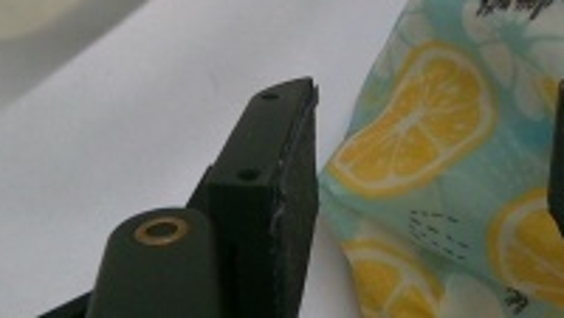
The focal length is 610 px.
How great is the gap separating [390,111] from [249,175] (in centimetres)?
9.3

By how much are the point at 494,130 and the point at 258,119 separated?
0.07m

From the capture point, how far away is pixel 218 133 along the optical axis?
0.644 ft

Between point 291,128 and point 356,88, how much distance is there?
0.412ft

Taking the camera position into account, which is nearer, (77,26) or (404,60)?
(404,60)

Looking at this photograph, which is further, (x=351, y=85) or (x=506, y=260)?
(x=351, y=85)

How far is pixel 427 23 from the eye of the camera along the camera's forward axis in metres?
0.15

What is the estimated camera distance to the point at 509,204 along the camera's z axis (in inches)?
4.83

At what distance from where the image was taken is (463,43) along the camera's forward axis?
5.55 inches

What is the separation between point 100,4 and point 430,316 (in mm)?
138

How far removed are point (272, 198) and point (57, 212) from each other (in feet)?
0.38

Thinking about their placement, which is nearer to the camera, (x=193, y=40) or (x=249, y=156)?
(x=249, y=156)

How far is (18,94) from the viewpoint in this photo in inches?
7.28

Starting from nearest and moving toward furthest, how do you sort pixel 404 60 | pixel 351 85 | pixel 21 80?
1. pixel 404 60
2. pixel 21 80
3. pixel 351 85

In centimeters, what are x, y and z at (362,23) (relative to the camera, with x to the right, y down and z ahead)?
(3.0, -5.1, 22.5)

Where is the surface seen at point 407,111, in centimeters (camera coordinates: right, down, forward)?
(3.3, -1.3, 15.9)

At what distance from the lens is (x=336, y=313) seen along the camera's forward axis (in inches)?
7.33

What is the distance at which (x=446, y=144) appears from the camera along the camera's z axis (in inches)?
5.72

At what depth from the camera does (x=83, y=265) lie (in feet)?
0.57

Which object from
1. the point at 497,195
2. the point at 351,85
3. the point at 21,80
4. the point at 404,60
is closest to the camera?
the point at 497,195

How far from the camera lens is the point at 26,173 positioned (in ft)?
0.58

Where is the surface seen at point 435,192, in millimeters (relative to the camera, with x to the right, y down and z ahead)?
(37, 8, 144)

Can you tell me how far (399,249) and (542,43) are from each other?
66 millimetres
